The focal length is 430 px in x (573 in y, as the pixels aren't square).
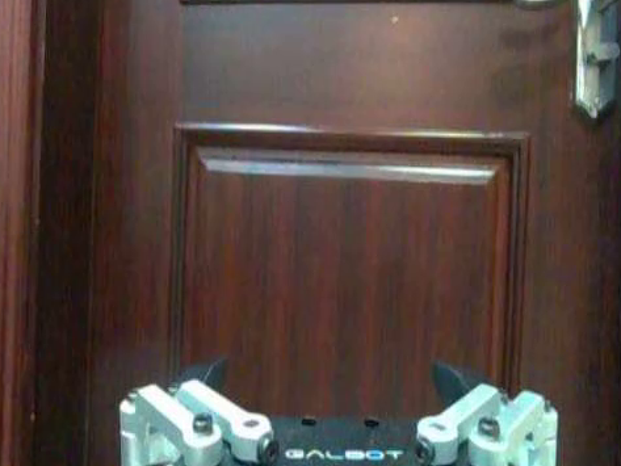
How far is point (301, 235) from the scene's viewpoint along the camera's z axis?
546mm

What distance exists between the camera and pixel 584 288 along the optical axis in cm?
49.8

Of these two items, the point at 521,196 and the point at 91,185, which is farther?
the point at 91,185

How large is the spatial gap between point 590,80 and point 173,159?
0.52 meters

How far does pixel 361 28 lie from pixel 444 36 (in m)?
0.10

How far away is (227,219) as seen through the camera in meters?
0.56

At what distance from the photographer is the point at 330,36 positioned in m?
0.54

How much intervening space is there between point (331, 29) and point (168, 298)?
0.34 m

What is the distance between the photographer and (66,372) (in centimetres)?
54.1

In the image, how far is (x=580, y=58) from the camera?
0.49 metres

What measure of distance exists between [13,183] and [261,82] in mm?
300

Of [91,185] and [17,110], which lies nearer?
[17,110]

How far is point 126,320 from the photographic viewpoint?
57.5 centimetres

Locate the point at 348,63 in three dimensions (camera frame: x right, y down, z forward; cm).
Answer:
(4.9, -16.0, 53.6)

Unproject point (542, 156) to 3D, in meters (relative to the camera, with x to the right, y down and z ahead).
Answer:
(0.278, -0.068, 0.505)

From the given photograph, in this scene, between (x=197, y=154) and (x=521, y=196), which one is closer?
(x=521, y=196)

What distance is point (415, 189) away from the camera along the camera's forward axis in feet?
1.73

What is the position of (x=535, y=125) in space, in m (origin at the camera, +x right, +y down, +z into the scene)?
(0.269, -0.097, 0.506)

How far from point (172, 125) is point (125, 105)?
0.07 metres

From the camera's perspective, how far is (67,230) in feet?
1.75

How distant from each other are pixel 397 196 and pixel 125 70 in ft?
1.26
